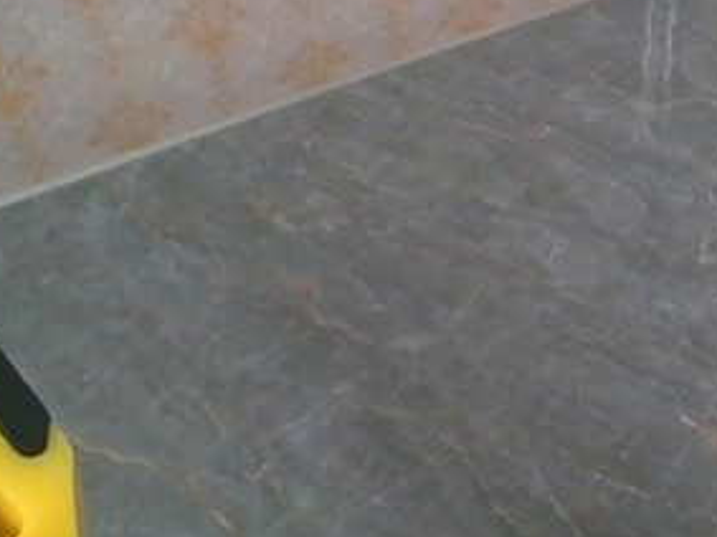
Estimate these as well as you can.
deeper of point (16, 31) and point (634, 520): Point (16, 31)
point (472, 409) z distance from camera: 483 mm
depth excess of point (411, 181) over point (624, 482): 184 mm
